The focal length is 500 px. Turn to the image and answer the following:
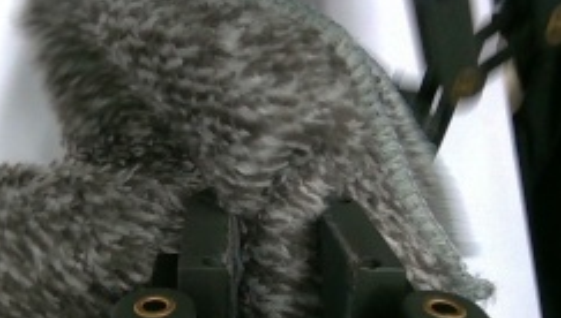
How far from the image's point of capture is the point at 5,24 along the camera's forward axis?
0.534 ft

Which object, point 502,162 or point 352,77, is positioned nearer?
point 352,77

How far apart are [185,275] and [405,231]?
4.8 cm

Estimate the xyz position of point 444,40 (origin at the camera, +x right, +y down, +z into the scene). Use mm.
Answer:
(36, -26, 118)

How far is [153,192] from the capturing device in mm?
105

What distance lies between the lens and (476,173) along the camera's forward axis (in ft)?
0.609

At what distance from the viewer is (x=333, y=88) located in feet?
0.313

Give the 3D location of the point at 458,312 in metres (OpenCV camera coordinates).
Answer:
(0.025, 0.022, 0.073)

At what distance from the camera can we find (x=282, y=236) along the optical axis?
9.3 cm

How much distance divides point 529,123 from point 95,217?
263 millimetres

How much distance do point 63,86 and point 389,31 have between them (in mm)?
132

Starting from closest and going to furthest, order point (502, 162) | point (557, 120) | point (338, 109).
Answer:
point (338, 109), point (502, 162), point (557, 120)

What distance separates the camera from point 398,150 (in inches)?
4.06

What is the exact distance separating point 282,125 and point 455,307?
4.1 cm

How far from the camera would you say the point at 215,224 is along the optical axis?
8.9 centimetres

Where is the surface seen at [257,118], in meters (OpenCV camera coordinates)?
(-0.004, -0.007, 0.091)

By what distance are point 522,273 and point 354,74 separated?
11.8cm

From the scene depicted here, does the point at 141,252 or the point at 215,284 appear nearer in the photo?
the point at 215,284

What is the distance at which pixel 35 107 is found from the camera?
156 mm

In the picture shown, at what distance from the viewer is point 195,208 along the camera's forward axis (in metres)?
0.094

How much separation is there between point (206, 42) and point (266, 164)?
0.025m

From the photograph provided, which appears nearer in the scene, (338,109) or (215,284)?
(215,284)

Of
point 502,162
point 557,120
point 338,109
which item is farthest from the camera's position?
point 557,120
